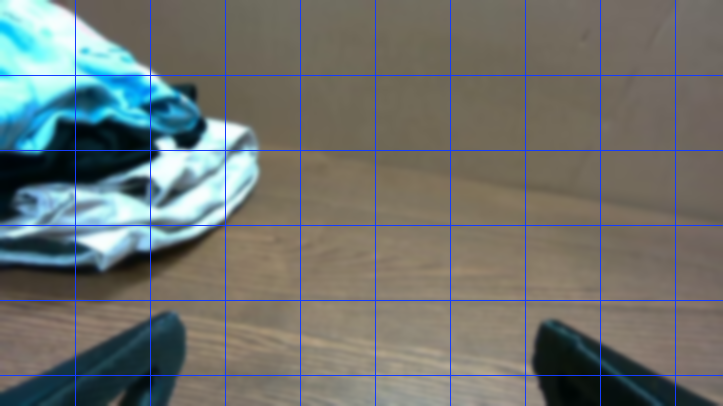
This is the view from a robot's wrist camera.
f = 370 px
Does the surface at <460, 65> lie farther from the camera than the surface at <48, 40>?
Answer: yes
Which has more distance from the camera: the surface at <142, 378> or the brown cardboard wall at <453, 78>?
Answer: It's the brown cardboard wall at <453, 78>.
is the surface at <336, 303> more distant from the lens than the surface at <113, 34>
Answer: no
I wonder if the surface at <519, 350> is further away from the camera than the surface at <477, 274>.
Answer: no
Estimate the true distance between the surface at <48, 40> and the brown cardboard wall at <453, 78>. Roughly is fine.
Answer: My estimate is 466 mm.
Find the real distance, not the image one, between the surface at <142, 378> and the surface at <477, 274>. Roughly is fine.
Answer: Around 370 mm, point to point.
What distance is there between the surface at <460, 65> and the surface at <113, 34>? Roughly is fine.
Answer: Close to 502 mm.
